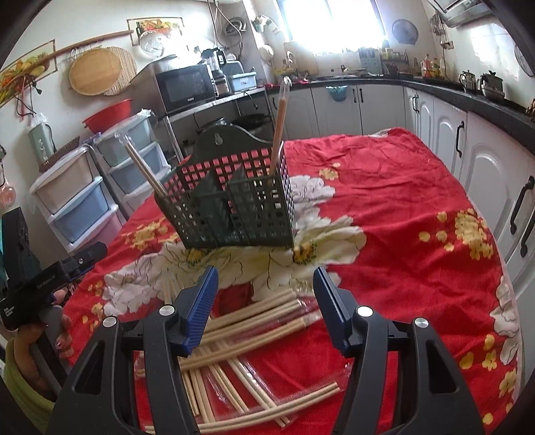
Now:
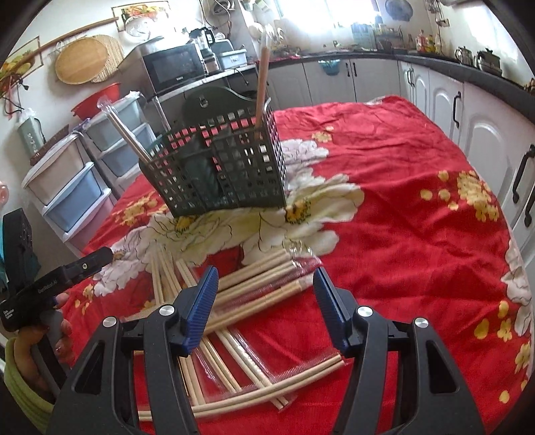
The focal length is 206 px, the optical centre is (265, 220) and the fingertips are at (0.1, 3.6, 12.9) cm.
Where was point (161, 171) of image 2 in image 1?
[176, 205]
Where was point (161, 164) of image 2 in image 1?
[176, 199]
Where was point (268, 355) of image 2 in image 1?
[273, 382]
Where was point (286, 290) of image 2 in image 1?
[292, 326]
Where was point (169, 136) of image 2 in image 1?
[183, 169]
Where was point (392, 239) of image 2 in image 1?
[389, 280]
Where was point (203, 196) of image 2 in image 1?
[215, 232]
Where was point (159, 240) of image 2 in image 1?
[171, 269]
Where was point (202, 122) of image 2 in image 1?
[216, 158]
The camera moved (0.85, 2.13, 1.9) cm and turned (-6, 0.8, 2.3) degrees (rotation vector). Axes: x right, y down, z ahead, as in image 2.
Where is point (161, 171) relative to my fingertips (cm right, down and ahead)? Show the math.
In image 1: (176, 205)
Lens distortion: too large to triangulate
Depth ≈ 23.3 cm
Right of the camera ≈ -13.2 cm
Down from the camera ≈ -6.2 cm
From the fingertips = (right, down, depth) - fingertips = (-13.2, -6.2, 23.3) - (0.1, 3.6, 12.9) = (-13.3, -9.8, 10.4) cm
Between the fingers? no
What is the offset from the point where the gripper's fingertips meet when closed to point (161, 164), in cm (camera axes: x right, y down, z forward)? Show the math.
In image 1: (176, 199)
Lens distortion: too large to triangulate
Depth ≈ 22.5 cm
Right of the camera ≈ -13.0 cm
Down from the camera ≈ -6.9 cm
From the fingertips = (right, down, depth) - fingertips = (-13.0, -6.9, 22.5) - (0.1, 3.6, 12.9) = (-13.1, -10.5, 9.6) cm
Between the fingers? no
